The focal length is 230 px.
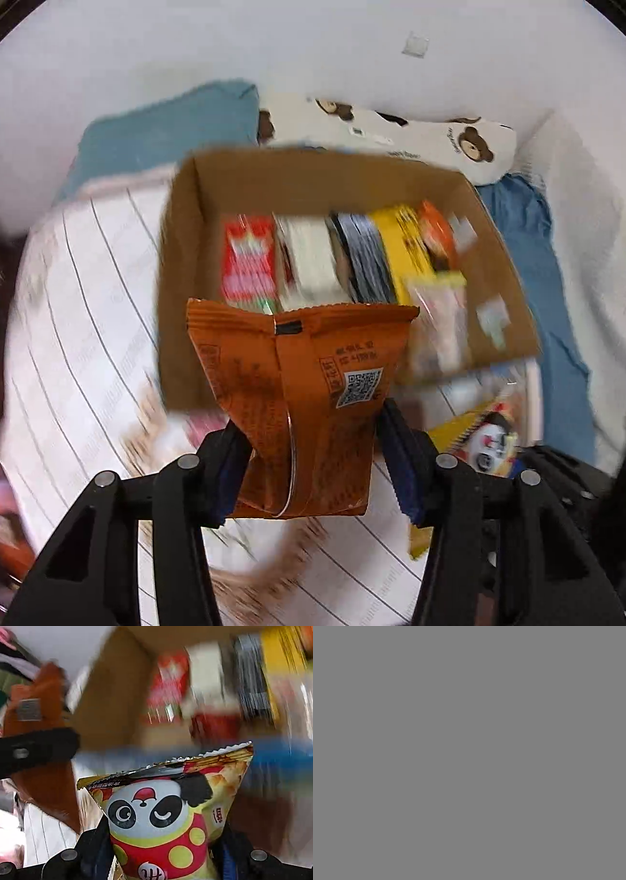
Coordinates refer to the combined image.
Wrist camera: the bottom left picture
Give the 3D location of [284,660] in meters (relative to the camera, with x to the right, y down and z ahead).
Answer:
(0.147, -0.107, 0.217)

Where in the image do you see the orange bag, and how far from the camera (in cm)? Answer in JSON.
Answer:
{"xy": [37, 709], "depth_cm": 13.2}

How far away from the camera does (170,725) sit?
31.5cm

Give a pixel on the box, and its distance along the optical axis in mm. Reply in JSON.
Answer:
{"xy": [109, 680], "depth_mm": 324}

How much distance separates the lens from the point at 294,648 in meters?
0.213

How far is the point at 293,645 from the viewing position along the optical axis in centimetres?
21.4

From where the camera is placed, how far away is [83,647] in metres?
1.548

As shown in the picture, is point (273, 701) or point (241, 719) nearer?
point (273, 701)

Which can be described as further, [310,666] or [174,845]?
[310,666]

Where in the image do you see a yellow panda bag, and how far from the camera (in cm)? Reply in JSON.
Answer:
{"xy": [164, 827], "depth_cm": 8.9}

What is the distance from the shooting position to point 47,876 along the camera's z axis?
0.201 ft

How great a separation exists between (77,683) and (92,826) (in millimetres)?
396

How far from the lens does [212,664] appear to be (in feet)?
0.941

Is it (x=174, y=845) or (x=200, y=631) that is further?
(x=200, y=631)

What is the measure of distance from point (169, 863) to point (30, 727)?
118 mm

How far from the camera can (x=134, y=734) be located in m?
0.345

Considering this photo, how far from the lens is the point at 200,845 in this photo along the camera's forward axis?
0.283 ft

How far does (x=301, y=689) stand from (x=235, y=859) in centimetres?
18.9

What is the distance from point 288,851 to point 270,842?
0.074ft

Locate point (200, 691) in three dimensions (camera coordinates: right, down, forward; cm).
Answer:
(5.8, -8.0, 28.6)
